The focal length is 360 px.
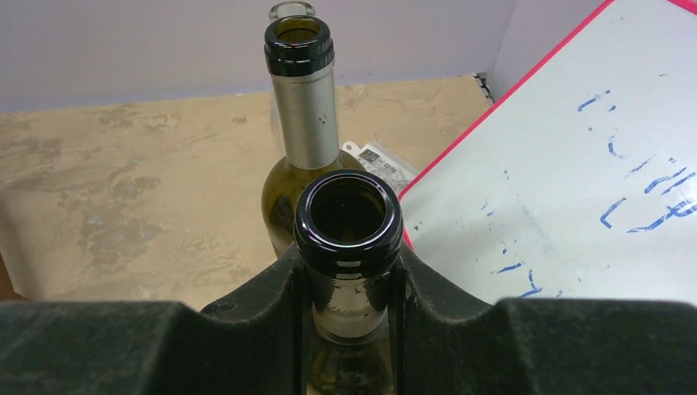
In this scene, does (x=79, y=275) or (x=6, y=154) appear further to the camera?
(x=6, y=154)

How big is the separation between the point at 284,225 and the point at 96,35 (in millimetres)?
509

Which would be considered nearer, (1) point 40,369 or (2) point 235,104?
(1) point 40,369

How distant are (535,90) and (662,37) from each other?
9.1cm

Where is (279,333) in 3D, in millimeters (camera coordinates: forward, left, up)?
(78, 17, -28)

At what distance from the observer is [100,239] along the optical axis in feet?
1.389

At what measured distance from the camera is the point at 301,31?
0.483 ft

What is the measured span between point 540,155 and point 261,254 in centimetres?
30.3

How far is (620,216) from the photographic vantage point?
24.5 cm

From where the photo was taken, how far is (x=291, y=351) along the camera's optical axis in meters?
0.093

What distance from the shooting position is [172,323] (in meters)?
0.038

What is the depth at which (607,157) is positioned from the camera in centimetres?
26.0

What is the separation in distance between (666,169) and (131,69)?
0.665 meters

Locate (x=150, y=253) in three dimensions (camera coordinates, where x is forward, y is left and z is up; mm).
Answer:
(411, 238, -58)

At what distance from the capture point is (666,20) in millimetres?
253

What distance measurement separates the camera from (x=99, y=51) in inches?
20.61

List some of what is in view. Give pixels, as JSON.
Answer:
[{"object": "wine bottle", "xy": [348, 247]}]

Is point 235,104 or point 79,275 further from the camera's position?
point 235,104
